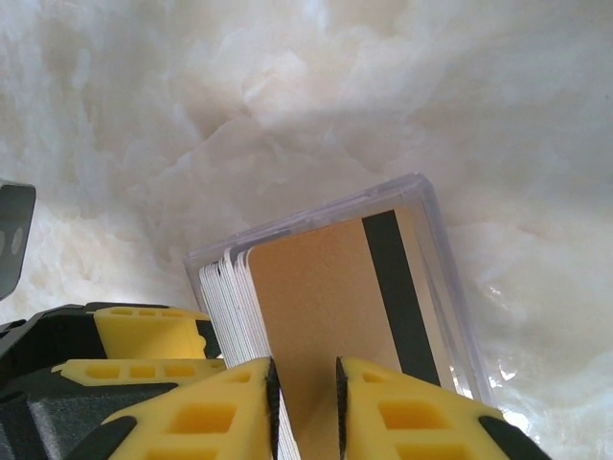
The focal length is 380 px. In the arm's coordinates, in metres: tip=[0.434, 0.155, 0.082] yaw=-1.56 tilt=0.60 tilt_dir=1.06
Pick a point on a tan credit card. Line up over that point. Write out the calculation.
Tan credit card: at (341, 287)
Going straight down, the gripper lands at: (309, 376)
Error right in the picture ≈ 0.004 m
Error up in the picture ≈ 0.020 m
Picture right, in the arm's axes = (cos(yaw), sin(yaw)) = (cos(-1.56), sin(-1.56)) = (0.011, -1.000)
Picture up, in the arm's axes = (-sin(yaw), cos(yaw)) = (1.000, 0.011)
Move = error right · picture right + error up · picture up = 0.004 · (0.011, -1.000) + 0.020 · (1.000, 0.011) = (0.020, -0.004) m
Target = tip + move = (0.434, 0.155) + (0.020, -0.004) = (0.454, 0.151) m
Distance to move = √(0.020² + (-0.004)²) = 0.02040 m
Lined up before moving (within 0.02 m)? 0.02040 ≥ 0.02, so no
